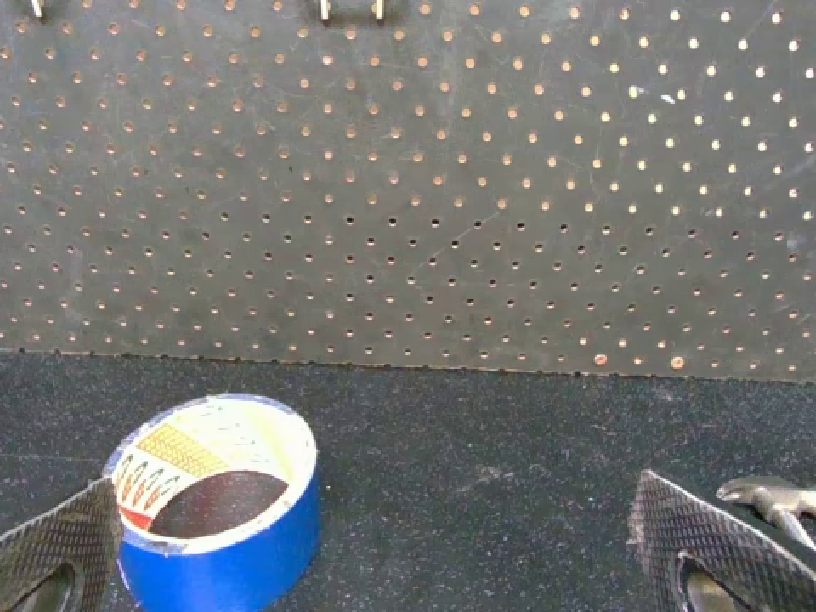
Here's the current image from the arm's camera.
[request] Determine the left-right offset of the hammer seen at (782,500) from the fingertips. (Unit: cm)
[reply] My estimate is 19.3 centimetres to the right.
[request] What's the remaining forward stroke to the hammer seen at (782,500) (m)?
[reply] About 0.121 metres along the axis.
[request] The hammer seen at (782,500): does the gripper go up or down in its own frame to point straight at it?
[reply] You'd move down.
